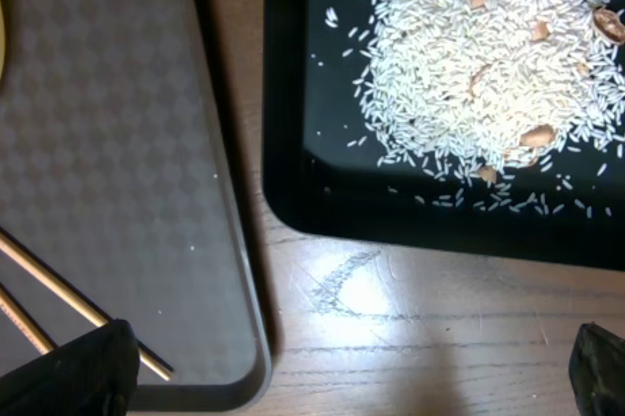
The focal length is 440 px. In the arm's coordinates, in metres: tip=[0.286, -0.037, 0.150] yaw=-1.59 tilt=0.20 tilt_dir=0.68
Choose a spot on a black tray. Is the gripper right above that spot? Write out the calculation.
Black tray: at (330, 197)
Spot straight below the gripper: (386, 184)
Offset right in the picture ≈ -0.032 m
Offset up in the picture ≈ -0.009 m
Picture right, in the arm's axes = (cos(yaw), sin(yaw)) = (cos(-1.59), sin(-1.59)) = (-0.019, -1.000)
Picture up, in the arm's axes = (-sin(yaw), cos(yaw)) = (1.000, -0.019)
Move = offset right * picture right + offset up * picture up = -0.032 * (-0.019, -1.000) + (-0.009) * (1.000, -0.019) = (-0.008, 0.032) m
New position = tip + move = (0.286, -0.037) + (-0.008, 0.032) = (0.278, -0.005) m
Length of the move = sqrt((-0.008)^2 + 0.032^2) = 0.033 m
Lined up (within 0.02 m)? 0.033 >= 0.02, so no
